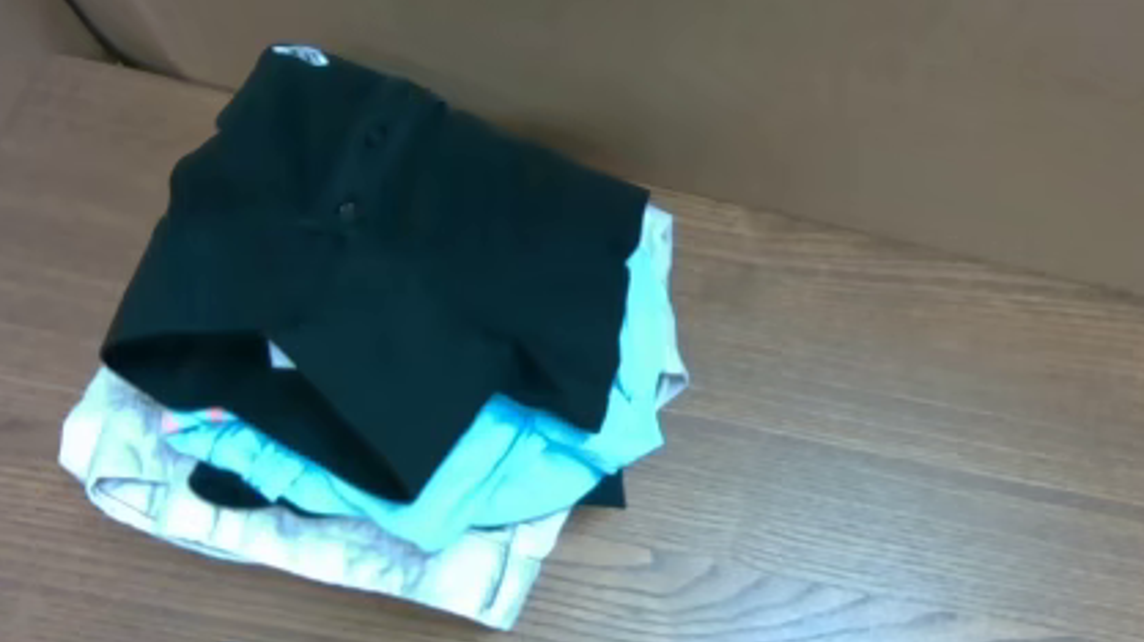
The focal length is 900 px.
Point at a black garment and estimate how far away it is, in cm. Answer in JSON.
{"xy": [366, 270], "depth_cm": 37.1}
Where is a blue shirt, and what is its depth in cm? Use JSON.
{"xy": [517, 448], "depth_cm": 42.0}
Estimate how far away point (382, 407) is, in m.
0.353
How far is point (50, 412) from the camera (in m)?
0.513
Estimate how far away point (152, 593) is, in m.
0.482
